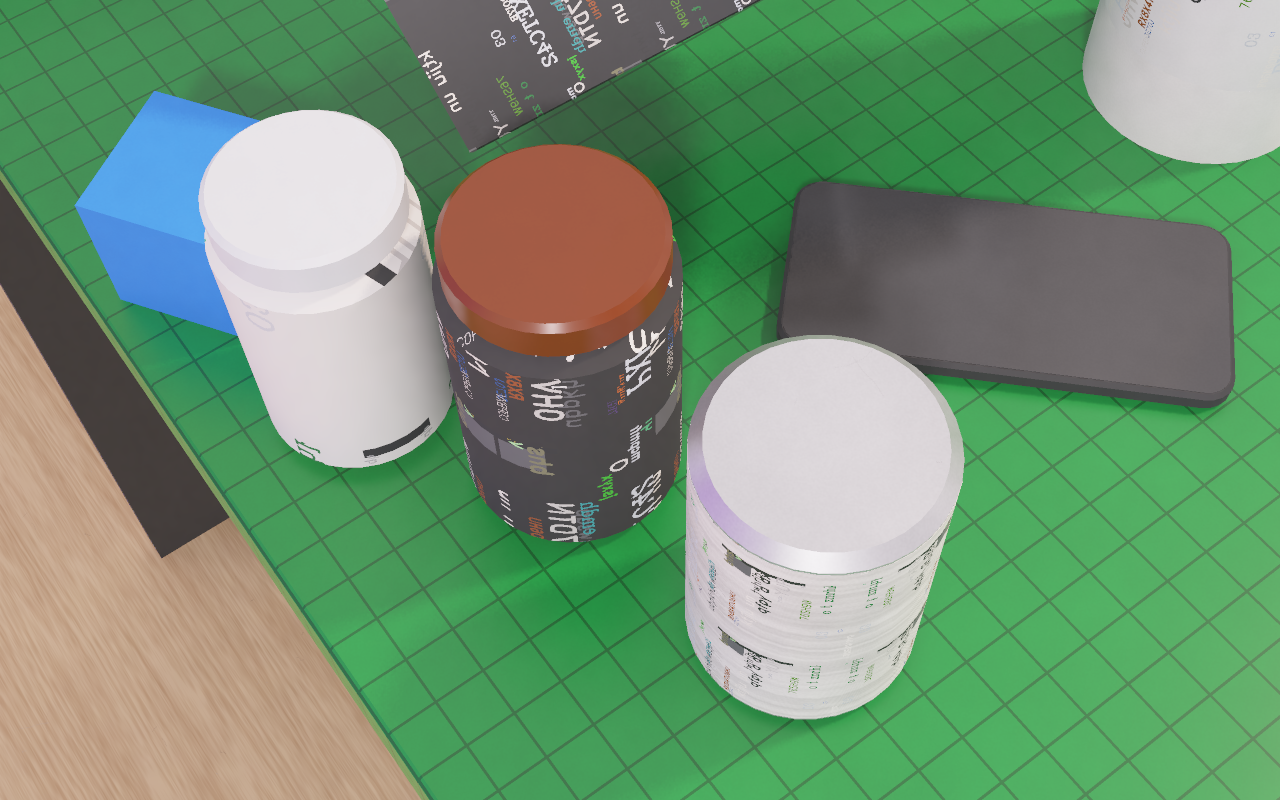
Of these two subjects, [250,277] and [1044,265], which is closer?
[250,277]

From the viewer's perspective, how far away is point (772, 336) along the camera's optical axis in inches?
23.26

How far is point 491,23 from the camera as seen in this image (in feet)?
1.785

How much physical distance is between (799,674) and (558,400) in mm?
106

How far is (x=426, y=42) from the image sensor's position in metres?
0.544

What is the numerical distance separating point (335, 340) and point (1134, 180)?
31.4 cm

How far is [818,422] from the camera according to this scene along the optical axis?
443mm

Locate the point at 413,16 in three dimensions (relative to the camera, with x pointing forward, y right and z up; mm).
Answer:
(540, -74, 125)

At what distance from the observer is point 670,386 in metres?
0.499

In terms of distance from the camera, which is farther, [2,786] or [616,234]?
[2,786]

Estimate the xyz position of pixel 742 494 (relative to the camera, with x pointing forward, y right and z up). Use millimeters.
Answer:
(432, 27, -25)

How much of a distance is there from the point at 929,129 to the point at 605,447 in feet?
0.736

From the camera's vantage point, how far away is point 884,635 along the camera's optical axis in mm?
469

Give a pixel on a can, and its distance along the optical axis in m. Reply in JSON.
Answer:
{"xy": [815, 521], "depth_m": 0.427}

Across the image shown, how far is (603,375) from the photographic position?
461mm

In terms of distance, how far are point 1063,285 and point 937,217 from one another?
0.052 metres

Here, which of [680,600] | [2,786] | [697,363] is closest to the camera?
[680,600]

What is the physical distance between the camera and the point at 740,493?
0.432 meters
